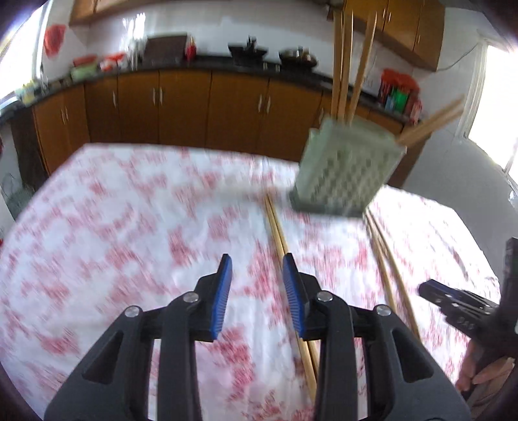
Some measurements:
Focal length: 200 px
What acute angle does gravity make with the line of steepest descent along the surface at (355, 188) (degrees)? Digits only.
3

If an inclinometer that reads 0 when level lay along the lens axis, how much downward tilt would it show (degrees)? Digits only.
41

